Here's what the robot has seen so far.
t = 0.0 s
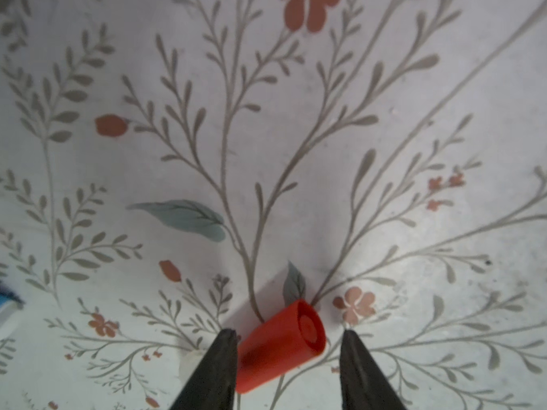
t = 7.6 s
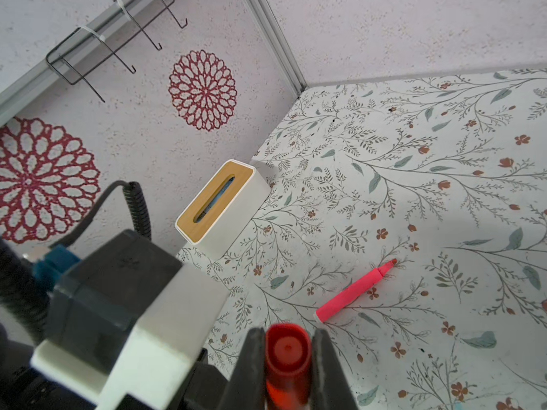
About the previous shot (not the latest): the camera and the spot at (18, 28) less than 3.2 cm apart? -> Nope.
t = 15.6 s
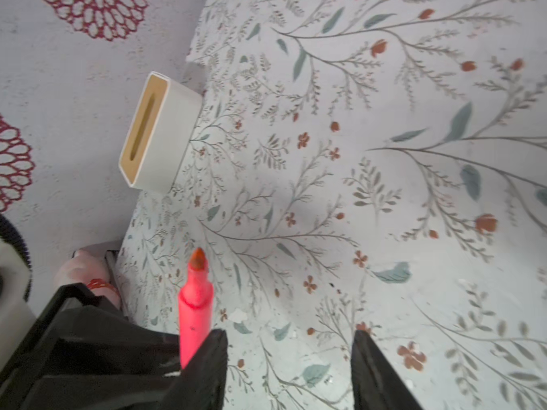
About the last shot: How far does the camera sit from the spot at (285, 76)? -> I'd say 31.7 cm.
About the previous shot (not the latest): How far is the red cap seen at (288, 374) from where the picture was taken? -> The red cap seen at (288, 374) sits about 7.4 cm away.
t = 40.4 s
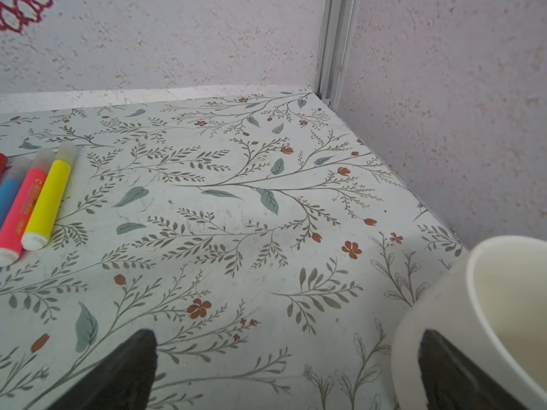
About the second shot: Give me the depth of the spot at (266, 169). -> About 61.3 cm.
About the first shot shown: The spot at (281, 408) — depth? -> That's 13.2 cm.
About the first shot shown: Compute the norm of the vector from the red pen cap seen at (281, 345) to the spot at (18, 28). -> ~11.4 cm
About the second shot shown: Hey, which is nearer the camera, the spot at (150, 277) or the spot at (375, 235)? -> The spot at (150, 277), by the look of it.
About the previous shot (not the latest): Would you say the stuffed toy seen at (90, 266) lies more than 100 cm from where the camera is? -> Nope.
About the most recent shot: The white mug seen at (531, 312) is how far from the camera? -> Depth: 13.9 cm.
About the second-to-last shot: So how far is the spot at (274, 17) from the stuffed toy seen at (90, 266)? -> Looks like 56.5 cm.
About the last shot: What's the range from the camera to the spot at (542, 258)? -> Close to 12.5 cm.
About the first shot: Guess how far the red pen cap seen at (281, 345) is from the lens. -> About 9.3 cm.
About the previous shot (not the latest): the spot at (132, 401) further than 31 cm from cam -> Nope.
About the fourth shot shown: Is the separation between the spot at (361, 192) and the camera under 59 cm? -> Yep.
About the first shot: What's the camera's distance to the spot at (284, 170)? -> The depth is 7.9 cm.
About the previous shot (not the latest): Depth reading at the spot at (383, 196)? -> Approximately 20.9 cm.
